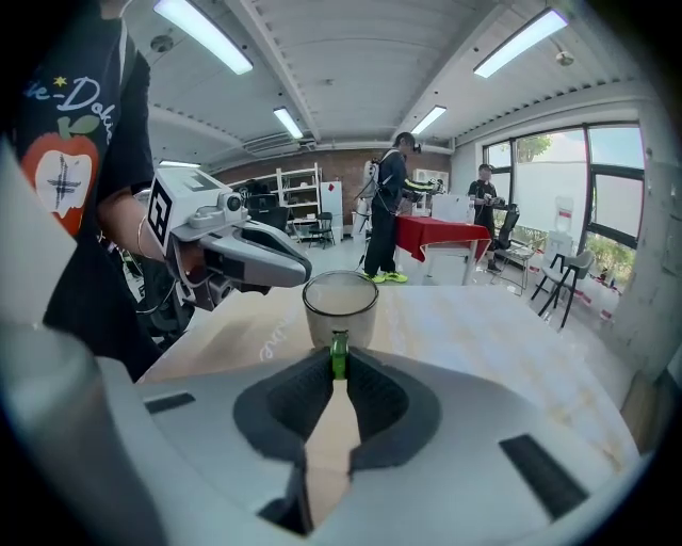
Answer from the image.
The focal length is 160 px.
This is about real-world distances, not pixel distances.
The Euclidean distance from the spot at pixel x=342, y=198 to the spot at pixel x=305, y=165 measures 1.42 metres.
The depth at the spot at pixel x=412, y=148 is 1.29 metres.
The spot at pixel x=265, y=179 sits 3.86 metres from the camera.
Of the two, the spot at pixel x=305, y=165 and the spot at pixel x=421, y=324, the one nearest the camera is the spot at pixel x=421, y=324.
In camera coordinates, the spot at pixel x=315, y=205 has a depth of 4.11 metres.
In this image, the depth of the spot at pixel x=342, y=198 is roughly 4.24 metres.
